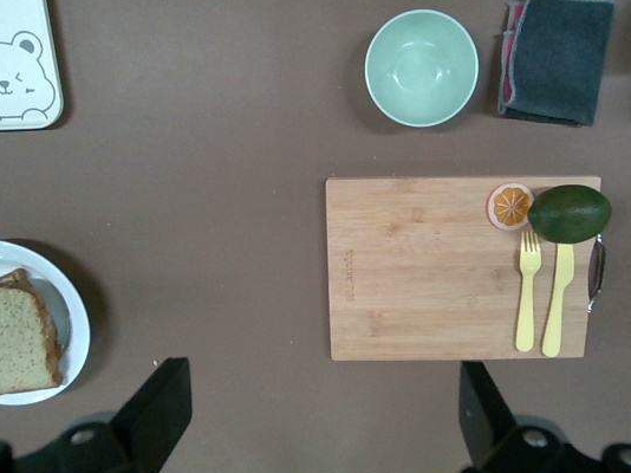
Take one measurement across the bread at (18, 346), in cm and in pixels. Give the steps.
True size ~ 14.9 cm
Opposite edges: (15, 270), (20, 390)
Apparent size = sqrt((20 - 15)**2 + (390 - 270)**2) = 120 px
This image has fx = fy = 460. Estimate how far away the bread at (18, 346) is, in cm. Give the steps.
Distance from the camera = focal length * true size / apparent size = 460 * 14.9 / 120 = 57.1 cm
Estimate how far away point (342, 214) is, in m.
0.56
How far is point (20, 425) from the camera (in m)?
0.64
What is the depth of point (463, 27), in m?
0.53
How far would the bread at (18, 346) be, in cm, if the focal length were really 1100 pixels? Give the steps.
Distance from the camera = focal length * true size / apparent size = 1100 * 14.9 / 120 = 136.6 cm
